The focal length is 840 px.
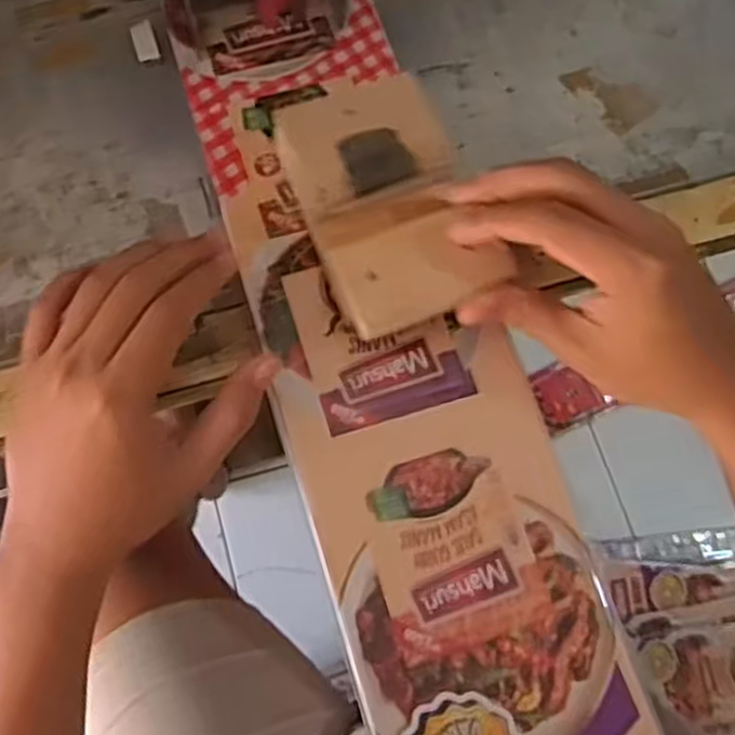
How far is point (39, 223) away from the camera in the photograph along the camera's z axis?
434 millimetres

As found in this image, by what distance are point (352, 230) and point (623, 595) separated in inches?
41.61

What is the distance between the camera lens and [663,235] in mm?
384

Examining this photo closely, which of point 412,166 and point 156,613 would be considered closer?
point 412,166

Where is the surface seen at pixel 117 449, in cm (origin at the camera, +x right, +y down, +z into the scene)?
(-10.9, 3.4, 36.0)

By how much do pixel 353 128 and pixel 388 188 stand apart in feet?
0.13

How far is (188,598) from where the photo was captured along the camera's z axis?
67.9 cm

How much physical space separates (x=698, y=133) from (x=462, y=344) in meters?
0.20

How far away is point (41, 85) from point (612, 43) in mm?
341

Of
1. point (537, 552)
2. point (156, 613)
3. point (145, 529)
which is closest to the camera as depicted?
point (145, 529)

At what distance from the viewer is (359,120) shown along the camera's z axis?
0.42 m

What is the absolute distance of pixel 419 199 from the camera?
0.41 m

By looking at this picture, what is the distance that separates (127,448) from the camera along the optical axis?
36.1cm

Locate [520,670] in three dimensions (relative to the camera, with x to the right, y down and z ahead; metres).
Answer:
(0.069, 0.138, 0.408)

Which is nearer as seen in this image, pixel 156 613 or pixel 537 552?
pixel 537 552

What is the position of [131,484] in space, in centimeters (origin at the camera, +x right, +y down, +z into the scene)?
(-10.5, 5.0, 36.9)

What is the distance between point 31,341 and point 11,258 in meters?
0.07

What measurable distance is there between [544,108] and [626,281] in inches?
6.46

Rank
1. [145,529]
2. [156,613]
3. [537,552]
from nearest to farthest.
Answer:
[145,529] < [537,552] < [156,613]

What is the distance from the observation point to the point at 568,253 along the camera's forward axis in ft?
1.23

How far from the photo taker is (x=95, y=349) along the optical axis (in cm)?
36.4

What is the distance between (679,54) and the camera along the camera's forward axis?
0.51 metres
